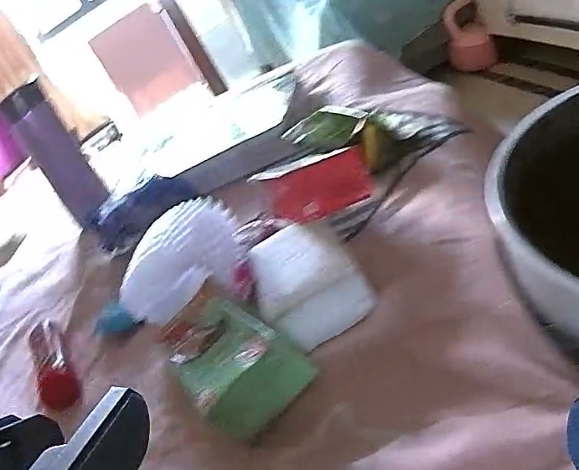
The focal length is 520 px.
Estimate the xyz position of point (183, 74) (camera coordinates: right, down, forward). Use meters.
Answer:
(-0.810, -1.192, 3.696)

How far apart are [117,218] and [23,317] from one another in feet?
0.61

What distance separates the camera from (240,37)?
8.148ft

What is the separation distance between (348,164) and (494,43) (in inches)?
61.61

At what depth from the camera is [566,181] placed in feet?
0.84

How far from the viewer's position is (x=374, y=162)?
34.5 centimetres

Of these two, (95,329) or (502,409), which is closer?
(502,409)

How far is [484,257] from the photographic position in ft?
0.72

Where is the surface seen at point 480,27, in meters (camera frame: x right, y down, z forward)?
(0.627, -0.709, 1.557)

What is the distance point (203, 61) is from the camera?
8.495 feet

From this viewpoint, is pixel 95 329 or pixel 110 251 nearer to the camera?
pixel 95 329

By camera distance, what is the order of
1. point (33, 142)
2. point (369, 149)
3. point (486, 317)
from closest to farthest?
point (486, 317), point (369, 149), point (33, 142)

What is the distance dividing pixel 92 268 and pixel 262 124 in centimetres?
21.7

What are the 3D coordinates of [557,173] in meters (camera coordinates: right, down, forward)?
(0.145, -0.034, 0.254)

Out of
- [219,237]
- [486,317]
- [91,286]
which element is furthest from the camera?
[91,286]

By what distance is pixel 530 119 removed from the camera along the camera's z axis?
0.837 feet

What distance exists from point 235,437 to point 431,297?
10.9cm

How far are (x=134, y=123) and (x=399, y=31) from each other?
2731 millimetres

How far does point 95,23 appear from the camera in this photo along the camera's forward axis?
3.53 meters

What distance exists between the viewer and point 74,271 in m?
0.52

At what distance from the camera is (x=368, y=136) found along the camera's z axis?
0.34 metres

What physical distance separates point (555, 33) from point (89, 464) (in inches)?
58.45

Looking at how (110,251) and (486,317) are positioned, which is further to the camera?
(110,251)
